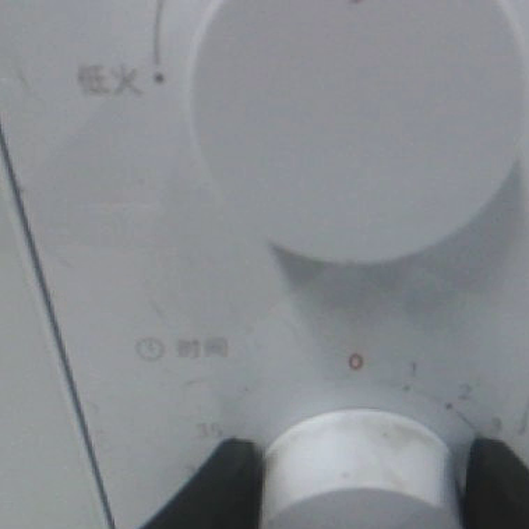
**Could you tell me the side and height adjustment to line the gripper up with the power knob located at (353,119)? [millimeters]**
left 1 millimeter, up 64 millimeters

